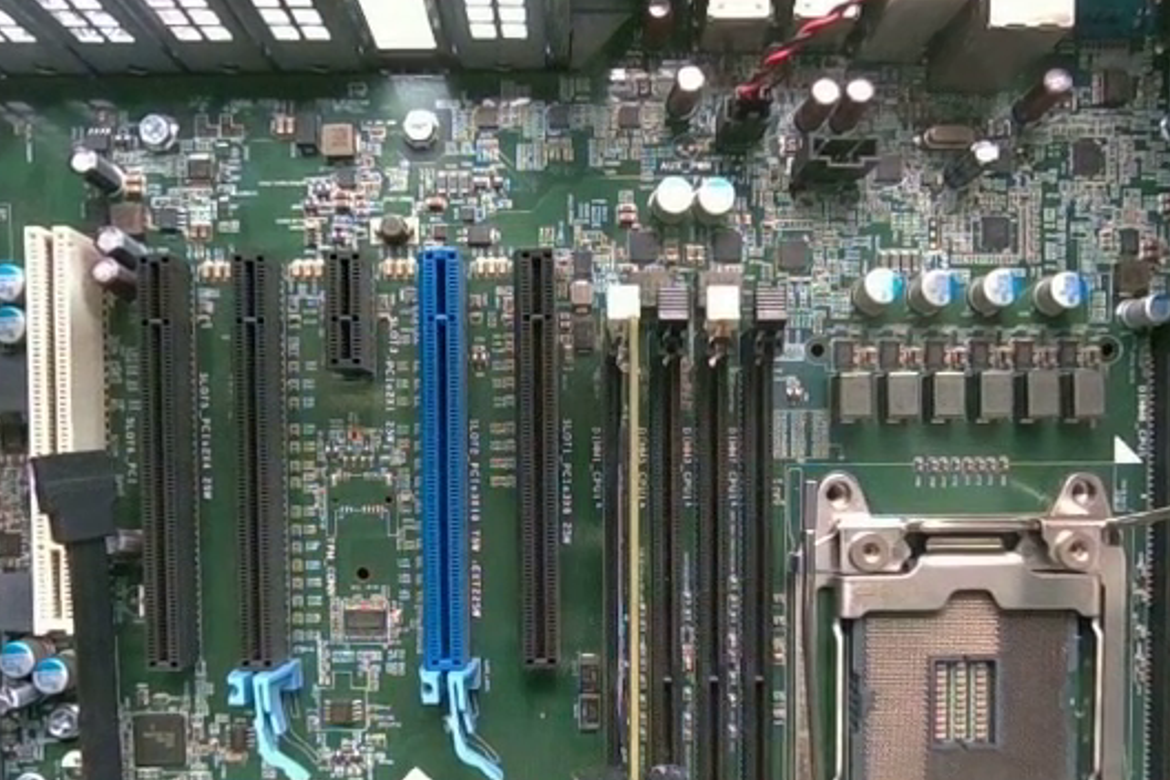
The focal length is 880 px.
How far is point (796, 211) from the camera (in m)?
0.194
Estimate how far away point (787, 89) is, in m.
0.193
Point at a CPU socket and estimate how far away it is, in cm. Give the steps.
Position in the image: (960, 637)
Edges: (798, 701), (1124, 694)
Size in the image = √((1124 − 798)² + (701 − 694)²) = 326 px
Physical size ≈ 7.6 cm
Depth = focal length × physical size ÷ size in the image = 880 × 7.6 ÷ 326 = 20.5 cm
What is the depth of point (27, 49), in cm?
18.1
